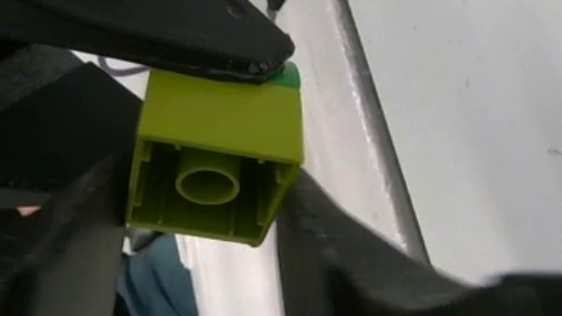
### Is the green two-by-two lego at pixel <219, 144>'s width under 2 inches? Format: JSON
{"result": true}

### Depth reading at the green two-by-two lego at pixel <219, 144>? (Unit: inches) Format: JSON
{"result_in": 4.3}

